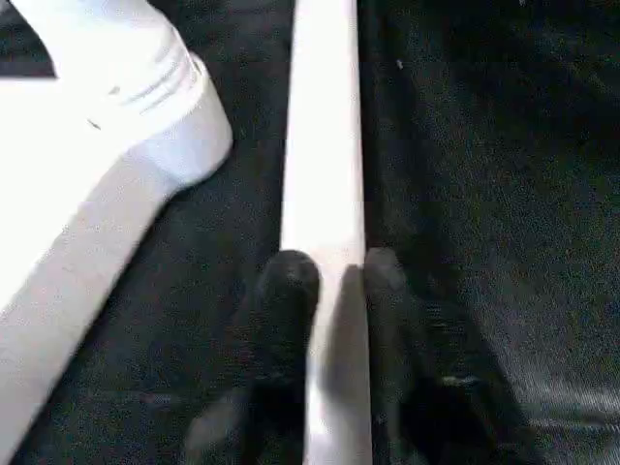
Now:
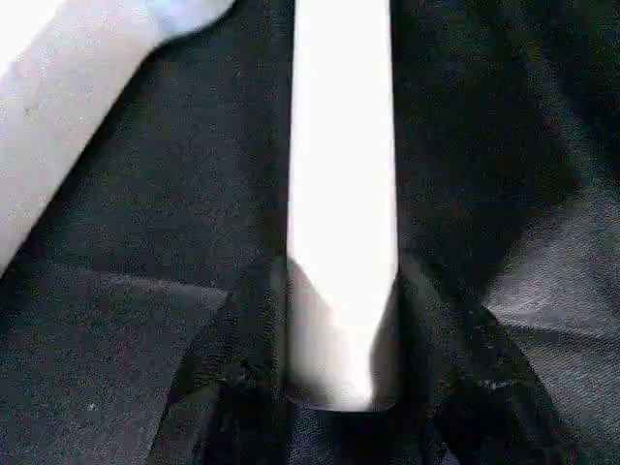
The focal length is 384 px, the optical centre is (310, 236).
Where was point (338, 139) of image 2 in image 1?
[302, 246]
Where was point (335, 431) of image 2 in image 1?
out of view
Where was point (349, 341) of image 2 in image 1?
[313, 426]
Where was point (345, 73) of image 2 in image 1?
[307, 191]
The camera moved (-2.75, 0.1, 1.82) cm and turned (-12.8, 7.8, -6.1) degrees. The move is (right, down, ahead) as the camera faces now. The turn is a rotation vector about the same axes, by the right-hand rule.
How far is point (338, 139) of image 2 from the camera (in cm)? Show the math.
Match in image 1: (302, 246)
Lens distortion: small
Without the rotation = (302, 246) rotated by (12.8, -7.8, 6.1) degrees = (252, 155)
Shift in x = 252 - 338 = -86 px
Pixels from centre = 252 - 310 = -58 px
Depth = (focal length * move right - pixels from centre * move ahead) / shift = (384 * (-2.75) - (-58) * 1.82) / (-86) = (-1056 - (-105.56)) / (-86) = -950.44 / (-86) = 11.1 cm
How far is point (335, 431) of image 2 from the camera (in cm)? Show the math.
Match in image 1: out of view, so can't triangulate
Estimated depth ~ 10.6 cm
